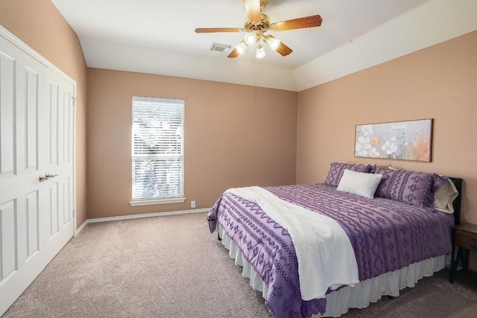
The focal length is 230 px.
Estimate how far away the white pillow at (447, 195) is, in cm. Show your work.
Edge pixels: (447, 177), (447, 213)
Real size ≈ 39.0 cm
Size in the image = 213 - 177 = 36 px
Depth = focal length · real size / size in the image = 230 · 39.0 / 36 = 249.2 cm
